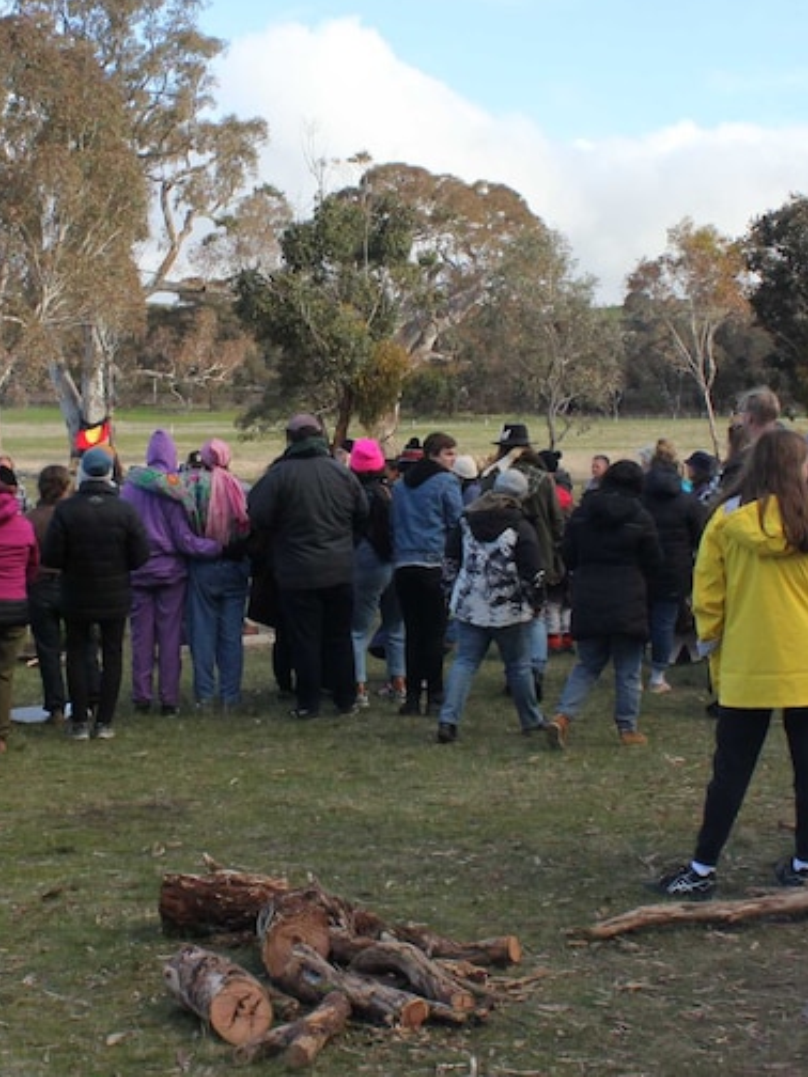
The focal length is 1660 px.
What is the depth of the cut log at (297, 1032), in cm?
483.2
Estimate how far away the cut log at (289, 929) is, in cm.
531.2
